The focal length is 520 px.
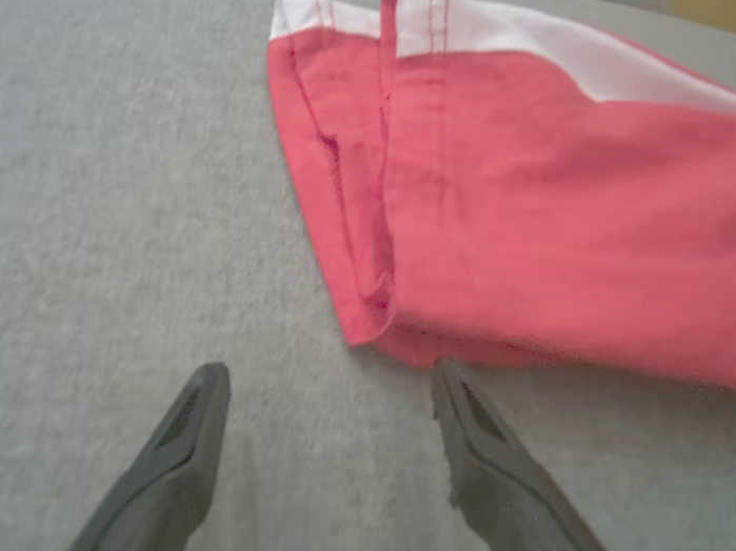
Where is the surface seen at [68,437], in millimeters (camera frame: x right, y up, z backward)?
(-61, -33, -97)

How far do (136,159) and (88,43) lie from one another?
6.5 cm

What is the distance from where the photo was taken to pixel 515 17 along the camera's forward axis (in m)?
0.193

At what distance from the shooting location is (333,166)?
156 mm

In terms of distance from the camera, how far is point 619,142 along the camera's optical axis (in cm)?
17.3

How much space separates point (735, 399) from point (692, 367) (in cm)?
3.4

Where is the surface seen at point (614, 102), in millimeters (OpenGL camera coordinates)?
(83, 58, -185)

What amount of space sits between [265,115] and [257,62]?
0.032m

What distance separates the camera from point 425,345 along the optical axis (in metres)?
0.125

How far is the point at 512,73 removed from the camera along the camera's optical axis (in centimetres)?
18.2

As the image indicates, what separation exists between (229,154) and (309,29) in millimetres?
60

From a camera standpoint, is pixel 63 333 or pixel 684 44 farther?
pixel 684 44

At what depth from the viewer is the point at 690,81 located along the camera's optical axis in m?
0.194

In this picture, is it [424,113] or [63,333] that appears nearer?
[63,333]

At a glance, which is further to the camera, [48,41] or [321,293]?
[48,41]

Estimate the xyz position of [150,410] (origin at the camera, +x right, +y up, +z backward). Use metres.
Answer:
(-0.046, -0.029, -0.104)

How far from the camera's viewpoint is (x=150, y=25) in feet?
0.638

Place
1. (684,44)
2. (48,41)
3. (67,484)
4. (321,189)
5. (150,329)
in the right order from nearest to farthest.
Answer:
(67,484) → (150,329) → (321,189) → (48,41) → (684,44)

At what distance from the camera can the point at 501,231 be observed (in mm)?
146

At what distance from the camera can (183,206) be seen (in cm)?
14.0

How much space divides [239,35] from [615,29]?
0.216 m

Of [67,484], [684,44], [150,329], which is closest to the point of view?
[67,484]

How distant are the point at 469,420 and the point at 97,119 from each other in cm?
13.9
